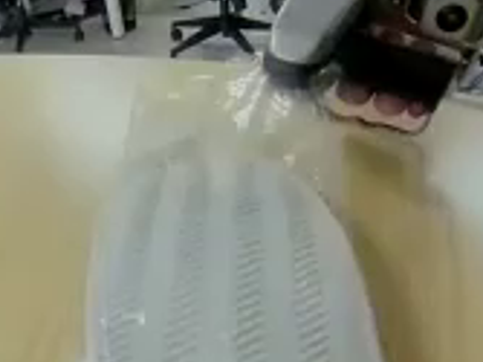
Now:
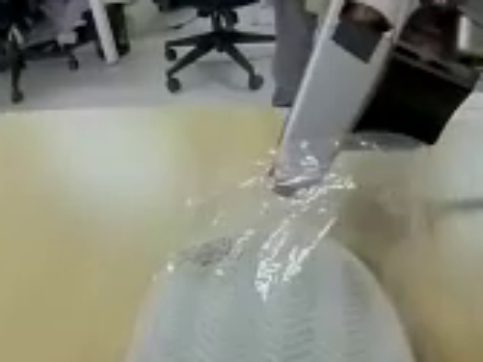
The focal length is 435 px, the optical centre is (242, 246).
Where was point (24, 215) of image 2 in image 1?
[24, 137]
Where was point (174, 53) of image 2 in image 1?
[180, 33]
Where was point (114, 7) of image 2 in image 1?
out of view
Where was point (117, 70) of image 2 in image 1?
[120, 45]
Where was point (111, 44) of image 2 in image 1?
[118, 19]
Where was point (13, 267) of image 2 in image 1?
[9, 178]
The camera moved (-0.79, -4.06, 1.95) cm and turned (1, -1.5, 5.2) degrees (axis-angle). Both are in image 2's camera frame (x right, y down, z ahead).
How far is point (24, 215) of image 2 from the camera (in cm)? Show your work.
In image 1: (24, 137)
Lens distortion: too large to triangulate
Estimated depth ≈ 29.2 cm
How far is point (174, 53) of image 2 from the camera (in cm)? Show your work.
In image 1: (180, 33)
Lens distortion: too large to triangulate
Estimated depth ≈ 236.0 cm
